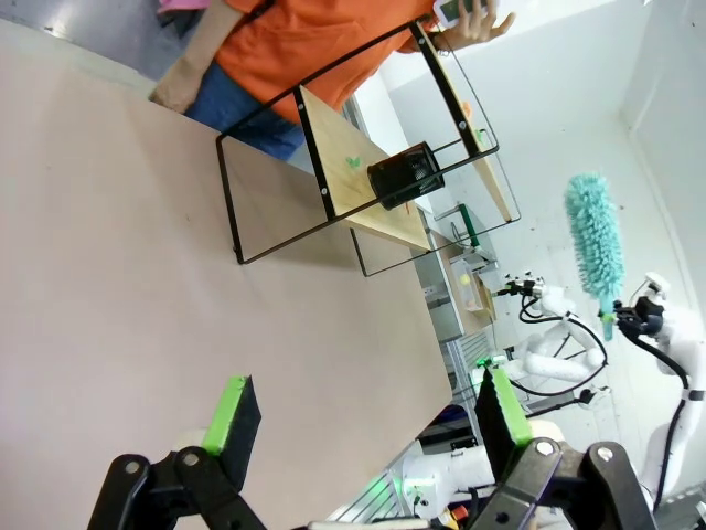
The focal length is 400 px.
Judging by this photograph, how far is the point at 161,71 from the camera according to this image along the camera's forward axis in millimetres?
1667

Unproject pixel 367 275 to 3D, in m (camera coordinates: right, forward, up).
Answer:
(0.034, 0.894, -0.010)

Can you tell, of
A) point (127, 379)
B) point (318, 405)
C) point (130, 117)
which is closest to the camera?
point (127, 379)

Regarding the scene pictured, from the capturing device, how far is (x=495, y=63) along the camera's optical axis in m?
2.196

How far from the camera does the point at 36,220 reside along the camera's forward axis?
284mm

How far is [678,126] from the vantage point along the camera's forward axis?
2016mm

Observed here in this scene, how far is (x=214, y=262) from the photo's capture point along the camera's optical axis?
489 millimetres

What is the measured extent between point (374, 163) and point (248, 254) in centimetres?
24.9

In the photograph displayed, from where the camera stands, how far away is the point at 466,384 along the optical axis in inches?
79.71

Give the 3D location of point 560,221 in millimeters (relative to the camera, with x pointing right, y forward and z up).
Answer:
(1860, 3231, 442)

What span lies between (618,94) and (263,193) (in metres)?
3.302

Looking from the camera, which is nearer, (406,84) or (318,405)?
(318,405)

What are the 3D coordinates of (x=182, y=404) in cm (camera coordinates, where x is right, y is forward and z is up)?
(-17.5, 37.0, -13.7)

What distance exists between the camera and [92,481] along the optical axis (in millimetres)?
251

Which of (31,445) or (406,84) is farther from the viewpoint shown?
(406,84)

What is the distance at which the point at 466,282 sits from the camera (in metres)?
2.218

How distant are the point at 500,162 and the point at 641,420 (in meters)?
2.723

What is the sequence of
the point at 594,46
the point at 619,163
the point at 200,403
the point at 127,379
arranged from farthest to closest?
the point at 619,163 → the point at 594,46 → the point at 200,403 → the point at 127,379

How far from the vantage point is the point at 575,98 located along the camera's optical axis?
2625mm

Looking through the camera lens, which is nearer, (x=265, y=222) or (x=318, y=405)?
(x=318, y=405)

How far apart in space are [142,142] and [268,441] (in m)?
0.402

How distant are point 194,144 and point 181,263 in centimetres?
19.4

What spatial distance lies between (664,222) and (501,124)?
5.611 feet
